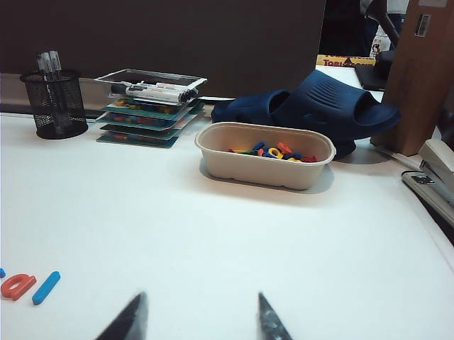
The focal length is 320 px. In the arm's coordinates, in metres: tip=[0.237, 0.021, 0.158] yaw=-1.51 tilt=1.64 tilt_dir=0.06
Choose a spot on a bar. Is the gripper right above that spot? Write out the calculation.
Bar: at (46, 287)
Going straight down, the gripper lands: below the image
Gap right in the image ≈ -0.149 m
Gap up in the image ≈ 0.127 m
Image right, in the arm's axes = (cos(yaw), sin(yaw)) = (cos(-1.51), sin(-1.51)) = (0.061, -0.998)
Image up, in the arm's axes = (-sin(yaw), cos(yaw)) = (0.998, 0.061)
Move = gap right · image right + gap up · image up = -0.149 · (0.061, -0.998) + 0.127 · (0.998, 0.061) = (0.118, 0.156) m
Goal = tip + move = (0.237, 0.021) + (0.118, 0.156) = (0.355, 0.177) m
Length of the move = √(0.118² + 0.156²) = 0.196 m
Lined up (within 0.02 m)? 0.196 ≥ 0.02, so no
